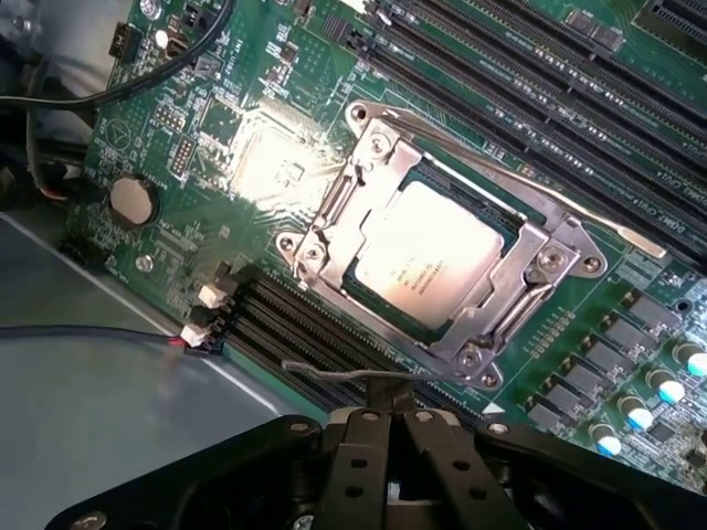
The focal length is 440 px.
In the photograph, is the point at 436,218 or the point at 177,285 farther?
the point at 177,285

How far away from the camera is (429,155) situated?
14.4 centimetres

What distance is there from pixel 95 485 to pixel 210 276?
0.282 ft

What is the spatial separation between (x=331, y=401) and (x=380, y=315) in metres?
0.048

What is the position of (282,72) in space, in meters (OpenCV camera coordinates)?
(-0.025, -0.071, 0.154)

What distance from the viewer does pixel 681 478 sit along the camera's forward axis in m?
0.158

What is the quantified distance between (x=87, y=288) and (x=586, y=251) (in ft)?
0.655

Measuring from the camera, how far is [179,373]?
0.183 meters

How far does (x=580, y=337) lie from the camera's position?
0.501ft

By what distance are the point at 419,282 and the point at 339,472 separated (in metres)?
0.083

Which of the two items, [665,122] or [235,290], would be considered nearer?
[665,122]

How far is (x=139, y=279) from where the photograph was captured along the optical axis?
19.7cm

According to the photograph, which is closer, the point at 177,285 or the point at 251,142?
the point at 251,142

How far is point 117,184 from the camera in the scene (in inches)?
7.08

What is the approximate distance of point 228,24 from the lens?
154mm

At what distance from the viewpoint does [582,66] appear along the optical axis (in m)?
0.129

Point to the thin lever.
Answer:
(365, 374)

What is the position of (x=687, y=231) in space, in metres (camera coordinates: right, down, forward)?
(0.104, -0.012, 0.134)
